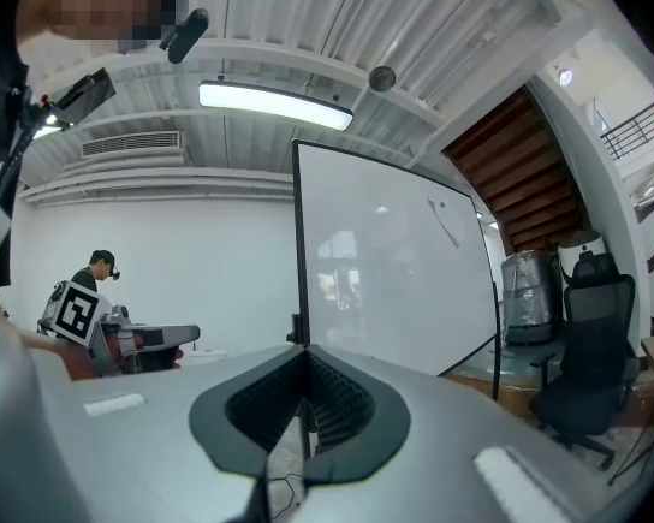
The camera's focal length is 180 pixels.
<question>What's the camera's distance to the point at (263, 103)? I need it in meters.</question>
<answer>Its depth is about 1.04 meters.</answer>
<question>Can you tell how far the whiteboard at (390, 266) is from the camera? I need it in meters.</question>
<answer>It's about 0.61 meters away.</answer>
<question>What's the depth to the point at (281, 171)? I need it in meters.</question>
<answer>Looks like 2.37 meters.</answer>
